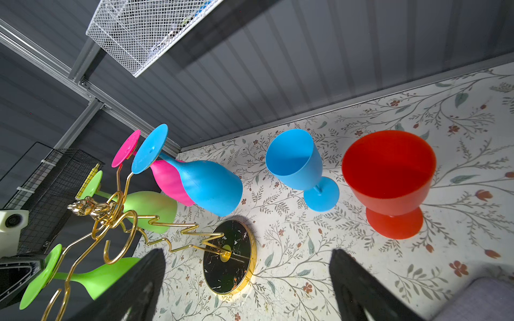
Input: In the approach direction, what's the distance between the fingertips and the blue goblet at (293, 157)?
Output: 24.4 cm
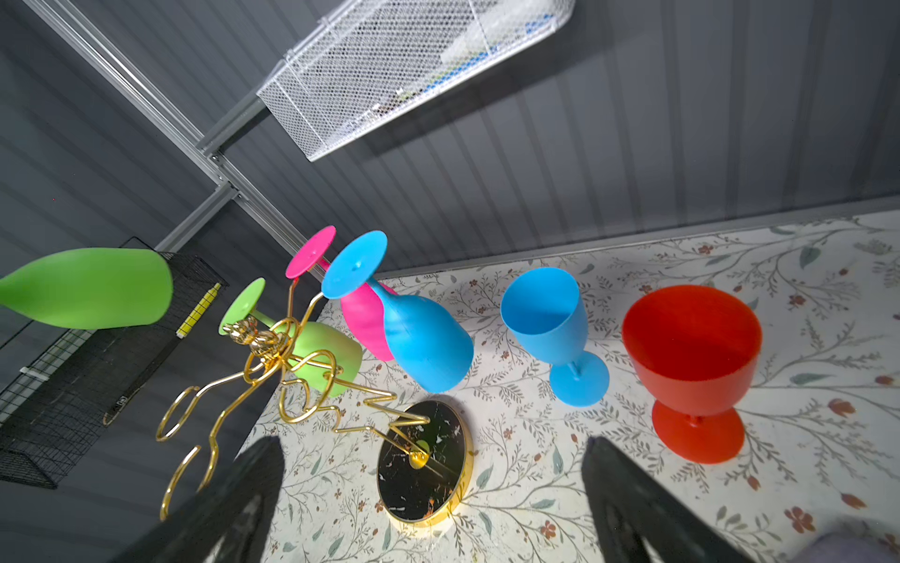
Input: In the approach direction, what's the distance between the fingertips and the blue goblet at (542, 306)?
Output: 26.2 cm
